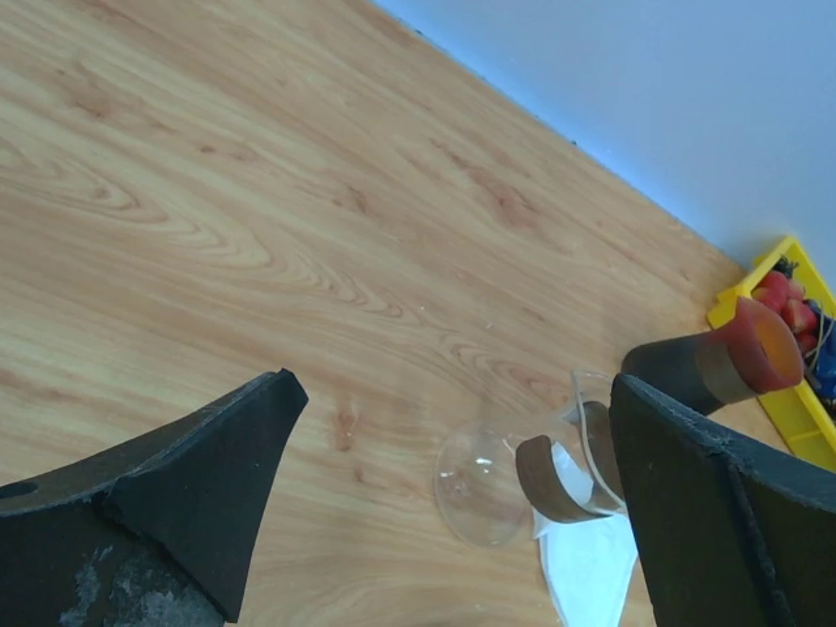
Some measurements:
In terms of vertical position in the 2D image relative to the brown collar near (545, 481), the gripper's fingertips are further up.
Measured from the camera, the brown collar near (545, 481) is 31.1 cm away.
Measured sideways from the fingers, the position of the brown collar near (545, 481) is 5.3 cm to the right.
